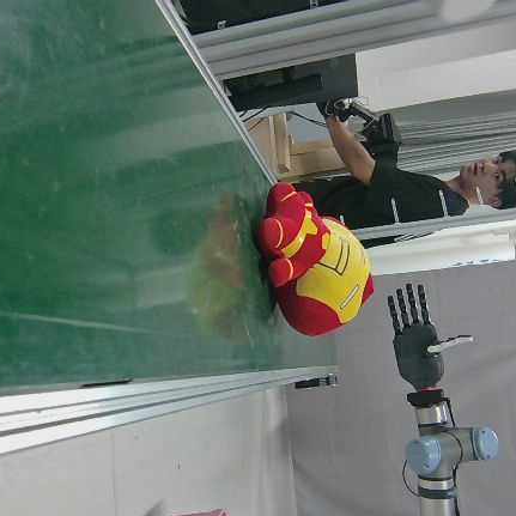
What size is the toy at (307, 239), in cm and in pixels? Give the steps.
Actual size ≈ 18.7 cm
Edge pixels: (287, 184), (340, 326)
Size in pixels = √((340 - 287)² + (326 - 184)²) = 152 px
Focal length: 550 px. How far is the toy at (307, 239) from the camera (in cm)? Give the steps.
Distance = focal length × actual size / size in pixels = 550 × 18.7 / 152 = 67.7 cm
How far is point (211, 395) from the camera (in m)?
0.387
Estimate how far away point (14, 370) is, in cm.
18.1
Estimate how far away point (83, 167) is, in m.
0.241
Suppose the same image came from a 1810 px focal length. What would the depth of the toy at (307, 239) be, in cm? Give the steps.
Distance = focal length × actual size / size in pixels = 1810 × 18.7 / 152 = 222.7 cm
